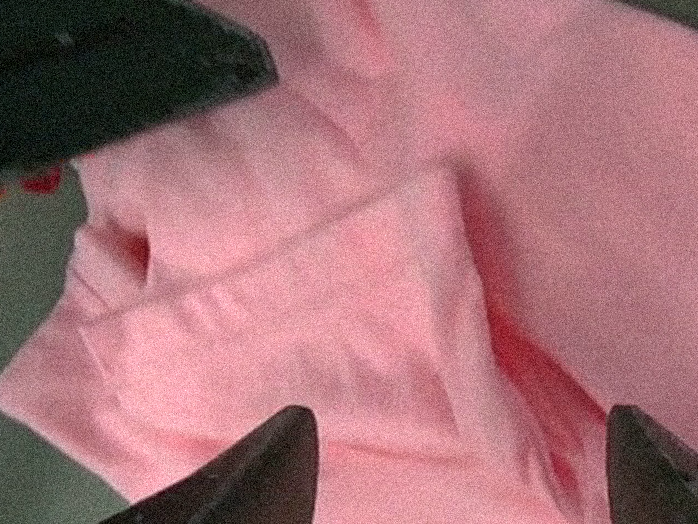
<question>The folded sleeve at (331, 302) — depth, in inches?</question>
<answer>9.4 inches.</answer>
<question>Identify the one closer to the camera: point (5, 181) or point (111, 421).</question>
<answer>Point (5, 181).</answer>
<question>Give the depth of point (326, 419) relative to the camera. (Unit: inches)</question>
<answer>9.4 inches.</answer>
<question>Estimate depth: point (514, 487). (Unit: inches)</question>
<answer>7.5 inches.</answer>
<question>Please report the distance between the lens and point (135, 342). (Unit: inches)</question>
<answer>11.5 inches.</answer>
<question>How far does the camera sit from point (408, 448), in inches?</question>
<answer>8.6 inches.</answer>
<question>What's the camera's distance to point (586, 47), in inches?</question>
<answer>7.7 inches.</answer>
